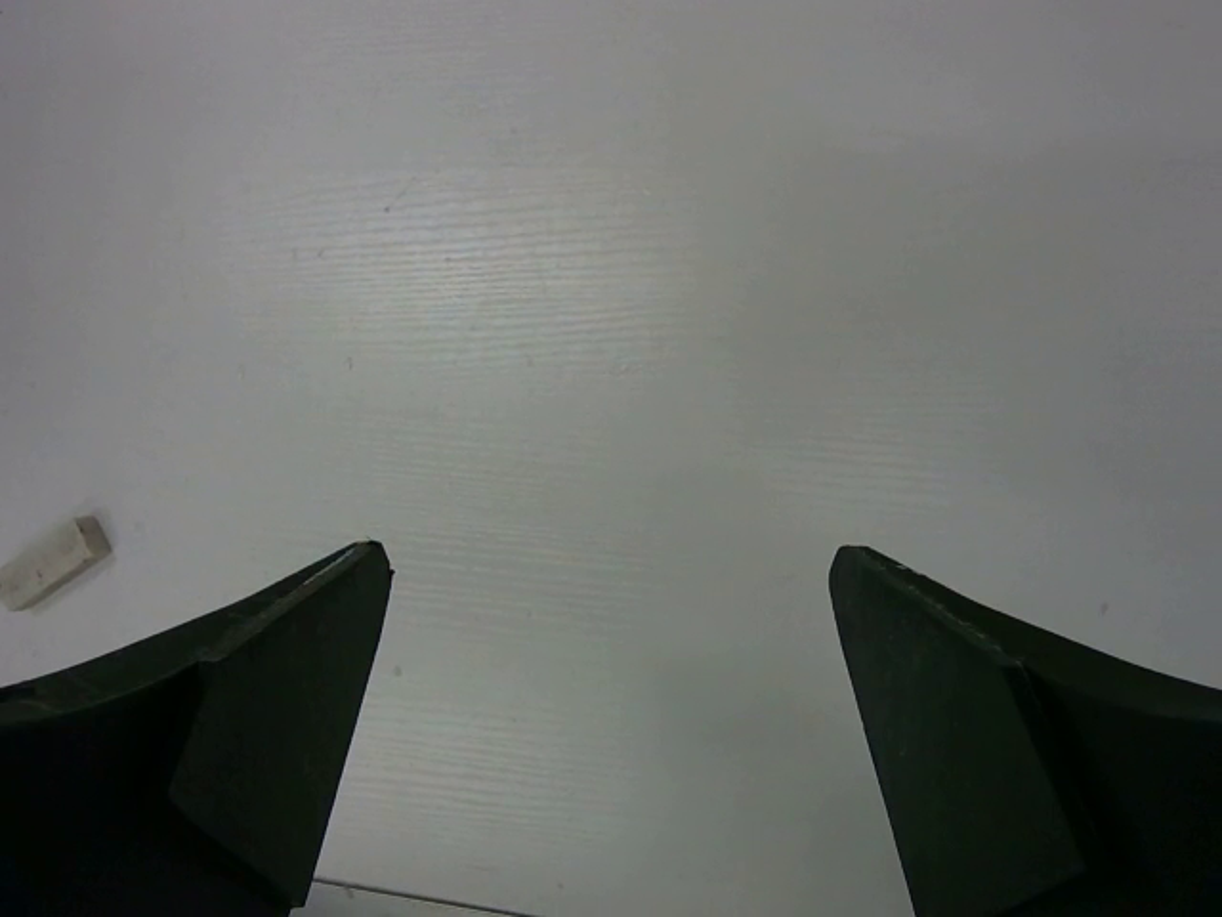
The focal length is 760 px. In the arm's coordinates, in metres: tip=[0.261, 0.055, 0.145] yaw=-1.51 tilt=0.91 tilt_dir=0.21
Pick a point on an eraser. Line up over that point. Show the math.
Eraser: at (58, 558)
Going straight down, the gripper lands at: (680, 524)
Error right in the image ≈ -0.280 m
Error up in the image ≈ -0.017 m
Image right, in the arm's axes = (cos(yaw), sin(yaw)) = (cos(-1.51), sin(-1.51)) = (0.061, -0.998)
Image up, in the arm's axes = (-sin(yaw), cos(yaw)) = (0.998, 0.061)
Move = error right * image right + error up * image up = -0.280 * (0.061, -0.998) + (-0.017) * (0.998, 0.061) = (-0.034, 0.278) m
Goal = tip + move = (0.261, 0.055) + (-0.034, 0.278) = (0.227, 0.333) m
Distance to move = sqrt((-0.034)^2 + 0.278^2) = 0.280 m
Lined up before the move (within 0.02 m)? 0.280 >= 0.02, so no
